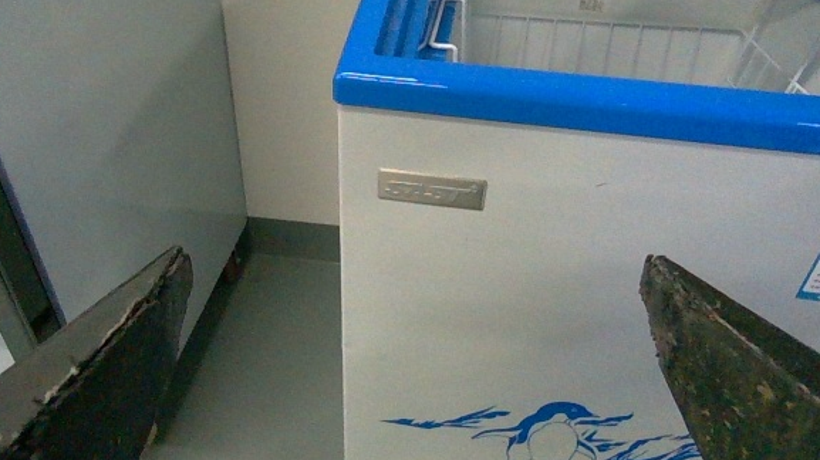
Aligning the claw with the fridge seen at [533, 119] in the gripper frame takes 9cm right and 8cm down.
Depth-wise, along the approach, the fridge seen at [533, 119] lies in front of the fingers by 22cm.
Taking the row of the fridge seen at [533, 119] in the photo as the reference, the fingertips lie below it.
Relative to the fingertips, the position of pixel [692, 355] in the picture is lower.
